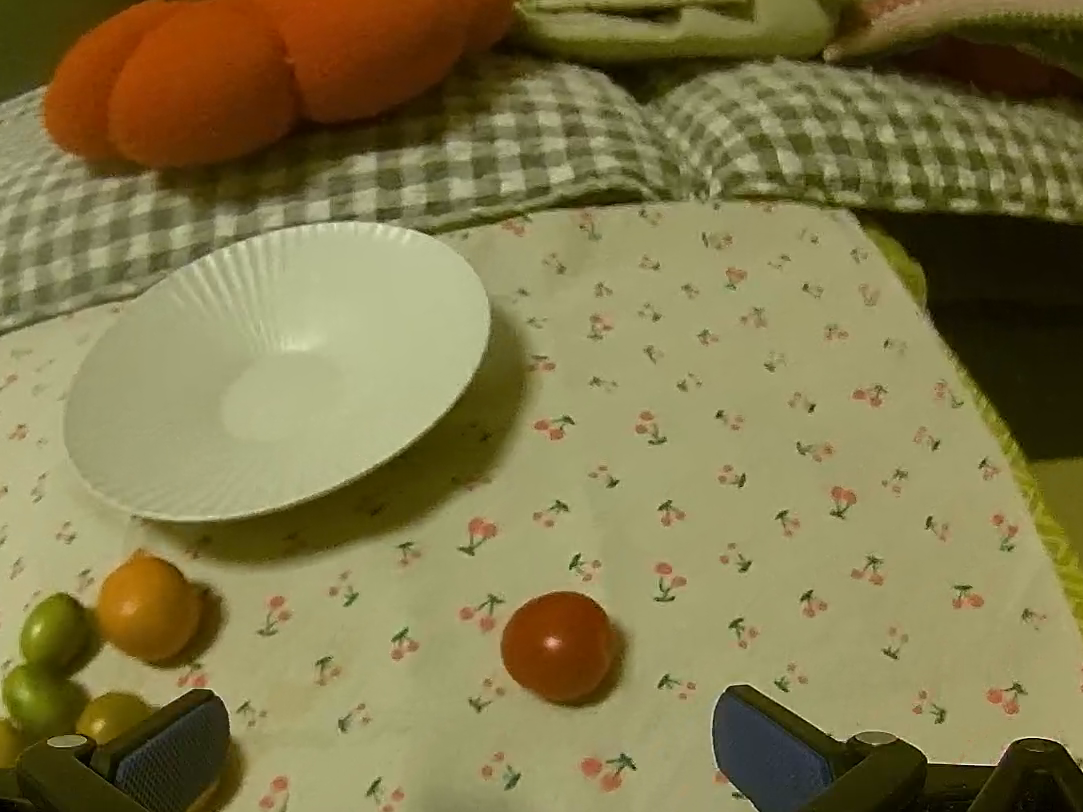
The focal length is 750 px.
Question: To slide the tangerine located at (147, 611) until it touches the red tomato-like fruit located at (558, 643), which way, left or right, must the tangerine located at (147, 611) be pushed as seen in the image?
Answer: right

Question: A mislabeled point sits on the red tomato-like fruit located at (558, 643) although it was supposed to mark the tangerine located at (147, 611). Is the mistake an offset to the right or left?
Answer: right

